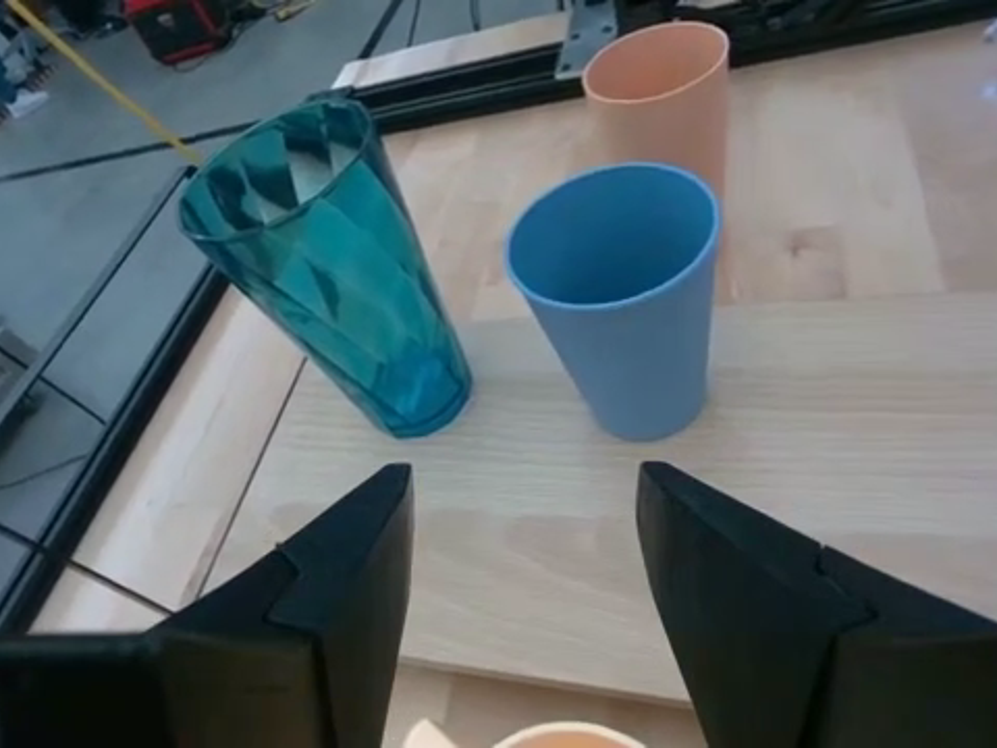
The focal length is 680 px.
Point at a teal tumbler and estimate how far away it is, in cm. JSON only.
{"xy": [287, 221], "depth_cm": 24.3}
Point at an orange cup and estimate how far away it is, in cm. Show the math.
Position in the image: (657, 75)
Edge pixels: (590, 110), (725, 110)
Size in pixels = 725 - 590 = 135 px
Actual size ≈ 7.1 cm
Distance from the camera = focal length × actual size / size in pixels = 680 × 7.1 / 135 = 35.8 cm
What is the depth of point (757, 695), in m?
0.071
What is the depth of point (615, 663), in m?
0.258
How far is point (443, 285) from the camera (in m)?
0.507
